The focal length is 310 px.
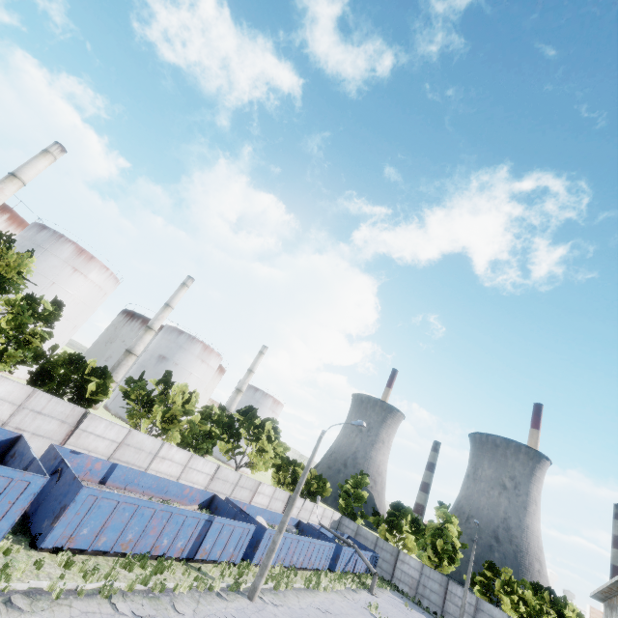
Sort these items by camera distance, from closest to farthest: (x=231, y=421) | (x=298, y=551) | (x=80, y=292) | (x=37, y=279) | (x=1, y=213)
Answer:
(x=298, y=551) → (x=231, y=421) → (x=37, y=279) → (x=80, y=292) → (x=1, y=213)

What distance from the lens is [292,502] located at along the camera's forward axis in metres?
17.6

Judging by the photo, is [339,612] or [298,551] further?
[298,551]

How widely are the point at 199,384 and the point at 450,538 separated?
45115 mm

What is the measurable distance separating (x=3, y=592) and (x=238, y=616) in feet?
30.2

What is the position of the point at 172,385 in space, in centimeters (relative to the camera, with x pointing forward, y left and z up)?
(2647, 1170, -658)

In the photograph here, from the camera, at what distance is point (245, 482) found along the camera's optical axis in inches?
1105

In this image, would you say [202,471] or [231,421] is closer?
[202,471]

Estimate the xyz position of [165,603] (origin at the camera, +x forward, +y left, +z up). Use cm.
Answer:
(1198, 556, -1140)

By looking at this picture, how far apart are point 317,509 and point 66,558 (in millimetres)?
29968

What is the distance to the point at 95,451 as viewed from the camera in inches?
715

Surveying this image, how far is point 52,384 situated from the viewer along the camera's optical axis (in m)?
18.9

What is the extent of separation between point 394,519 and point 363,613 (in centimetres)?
2206

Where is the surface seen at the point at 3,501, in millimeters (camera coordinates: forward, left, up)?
(10023, 9914, -6249)

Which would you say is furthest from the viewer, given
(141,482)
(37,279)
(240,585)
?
(37,279)

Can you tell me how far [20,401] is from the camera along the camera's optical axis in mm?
15438

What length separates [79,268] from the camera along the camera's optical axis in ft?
135

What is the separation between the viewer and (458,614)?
108ft

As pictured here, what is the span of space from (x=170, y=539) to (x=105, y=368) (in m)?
12.5

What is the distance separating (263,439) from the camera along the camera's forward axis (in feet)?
109

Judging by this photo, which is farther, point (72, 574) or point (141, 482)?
point (141, 482)

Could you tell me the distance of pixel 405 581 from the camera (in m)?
36.6

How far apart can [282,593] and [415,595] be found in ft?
88.5
